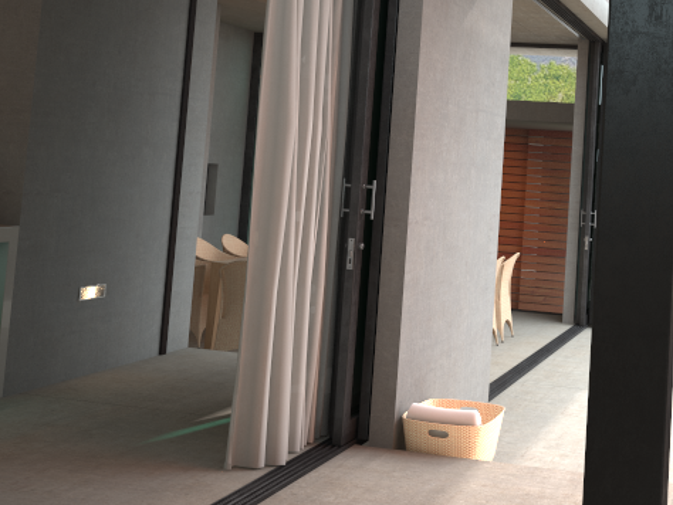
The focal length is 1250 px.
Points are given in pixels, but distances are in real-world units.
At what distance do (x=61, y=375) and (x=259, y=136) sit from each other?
2575 mm

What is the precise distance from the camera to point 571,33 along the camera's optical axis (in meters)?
13.6

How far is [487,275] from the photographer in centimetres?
813

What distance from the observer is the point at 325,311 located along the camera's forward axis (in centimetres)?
634

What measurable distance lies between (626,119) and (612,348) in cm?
36

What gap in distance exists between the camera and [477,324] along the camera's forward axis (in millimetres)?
7955

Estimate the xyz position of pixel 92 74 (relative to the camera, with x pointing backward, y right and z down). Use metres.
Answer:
(-7.50, -1.43, -1.05)

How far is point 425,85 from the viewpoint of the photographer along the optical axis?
251 inches

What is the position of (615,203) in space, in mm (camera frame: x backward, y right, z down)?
(-1989, 444, -75)

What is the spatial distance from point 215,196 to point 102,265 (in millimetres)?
7804

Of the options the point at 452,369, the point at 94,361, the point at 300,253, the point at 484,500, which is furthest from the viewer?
the point at 94,361

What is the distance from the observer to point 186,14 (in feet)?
28.0

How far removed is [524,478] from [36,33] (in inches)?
137

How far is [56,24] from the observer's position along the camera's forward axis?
7.06 m

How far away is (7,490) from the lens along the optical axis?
5256mm

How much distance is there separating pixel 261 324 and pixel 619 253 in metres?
3.82

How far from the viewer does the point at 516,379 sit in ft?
34.0

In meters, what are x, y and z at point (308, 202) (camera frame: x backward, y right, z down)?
(-5.95, -0.13, -0.24)

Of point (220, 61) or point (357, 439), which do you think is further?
point (220, 61)

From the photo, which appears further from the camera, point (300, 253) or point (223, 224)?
point (223, 224)

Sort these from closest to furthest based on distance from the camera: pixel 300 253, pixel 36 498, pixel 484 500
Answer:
pixel 36 498 < pixel 484 500 < pixel 300 253

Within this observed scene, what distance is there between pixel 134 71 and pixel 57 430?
253cm

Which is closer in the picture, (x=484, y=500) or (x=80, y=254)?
(x=484, y=500)
